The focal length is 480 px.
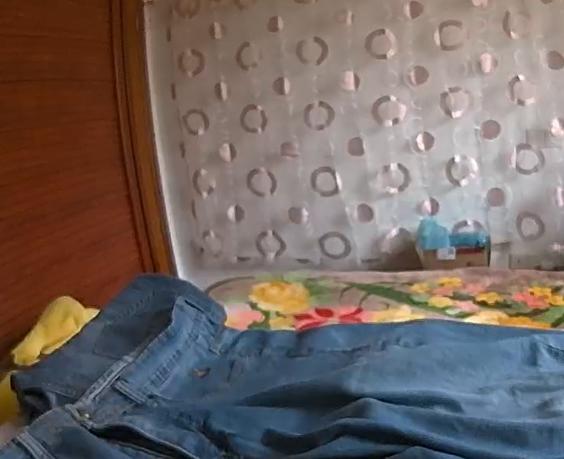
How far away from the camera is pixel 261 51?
2215 mm

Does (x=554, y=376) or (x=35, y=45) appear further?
(x=35, y=45)

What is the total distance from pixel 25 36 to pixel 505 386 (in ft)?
4.249

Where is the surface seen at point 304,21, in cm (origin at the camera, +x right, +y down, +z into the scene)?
(6.4, -100.0, 212.4)

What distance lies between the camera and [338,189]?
7.372ft

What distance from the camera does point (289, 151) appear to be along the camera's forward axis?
2.281 metres

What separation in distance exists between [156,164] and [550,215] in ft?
6.457

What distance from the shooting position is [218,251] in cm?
252.3

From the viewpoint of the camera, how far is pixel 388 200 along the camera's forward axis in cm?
219.1

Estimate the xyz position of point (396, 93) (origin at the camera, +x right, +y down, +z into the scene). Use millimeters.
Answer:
(491, -633, 2072)

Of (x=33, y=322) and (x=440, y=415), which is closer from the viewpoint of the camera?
(x=440, y=415)

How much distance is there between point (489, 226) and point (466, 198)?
16.8 centimetres

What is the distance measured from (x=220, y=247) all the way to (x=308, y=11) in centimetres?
126.7

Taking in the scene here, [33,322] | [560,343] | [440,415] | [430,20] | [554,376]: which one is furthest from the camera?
[430,20]

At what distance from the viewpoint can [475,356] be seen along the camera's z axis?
416 mm

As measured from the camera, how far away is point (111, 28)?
1.376 meters

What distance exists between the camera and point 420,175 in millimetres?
2124

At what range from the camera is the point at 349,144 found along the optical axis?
218.9 cm

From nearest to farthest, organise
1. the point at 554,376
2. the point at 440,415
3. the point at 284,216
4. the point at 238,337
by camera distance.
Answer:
the point at 440,415 → the point at 554,376 → the point at 238,337 → the point at 284,216

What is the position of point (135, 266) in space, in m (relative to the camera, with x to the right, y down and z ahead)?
(-0.474, 0.102, 1.486)

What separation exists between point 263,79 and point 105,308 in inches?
71.51

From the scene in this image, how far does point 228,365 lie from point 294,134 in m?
1.836

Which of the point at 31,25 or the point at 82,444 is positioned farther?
the point at 31,25
